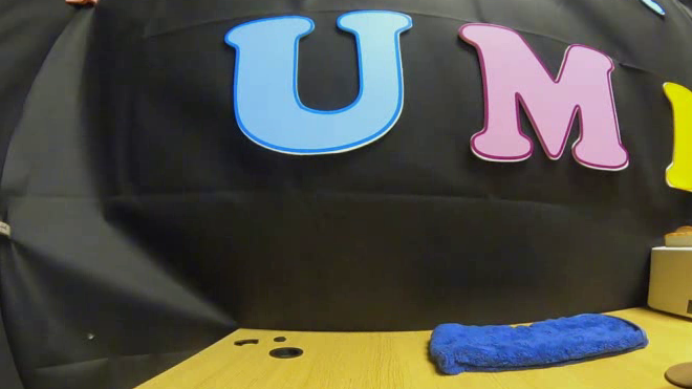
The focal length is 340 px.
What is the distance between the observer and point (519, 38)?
535 mm

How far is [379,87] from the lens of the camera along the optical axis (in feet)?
1.784

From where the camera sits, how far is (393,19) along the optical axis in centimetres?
54.9

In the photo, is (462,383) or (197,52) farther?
(197,52)

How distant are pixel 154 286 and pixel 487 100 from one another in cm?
73.2

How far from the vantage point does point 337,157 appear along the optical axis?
21.85 inches

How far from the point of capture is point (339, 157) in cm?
55.5

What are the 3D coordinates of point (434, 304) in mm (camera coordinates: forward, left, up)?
(561, -162, -222)

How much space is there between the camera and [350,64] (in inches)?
21.63

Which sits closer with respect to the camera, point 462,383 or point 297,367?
point 462,383

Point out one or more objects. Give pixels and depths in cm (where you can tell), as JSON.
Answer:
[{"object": "folded blue towel", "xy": [534, 341], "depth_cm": 39.2}, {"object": "white toaster", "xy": [689, 279]}, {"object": "wooden table", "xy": [350, 375], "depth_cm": 37.3}]

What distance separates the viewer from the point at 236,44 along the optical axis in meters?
0.551

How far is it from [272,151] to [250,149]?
0.130 feet

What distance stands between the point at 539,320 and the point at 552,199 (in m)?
0.273

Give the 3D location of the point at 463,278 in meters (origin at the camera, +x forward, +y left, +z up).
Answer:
(0.555, -0.212, -0.164)

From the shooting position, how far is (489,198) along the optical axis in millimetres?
547

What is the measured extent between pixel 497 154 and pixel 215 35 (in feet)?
1.901

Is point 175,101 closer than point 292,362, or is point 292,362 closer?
point 292,362
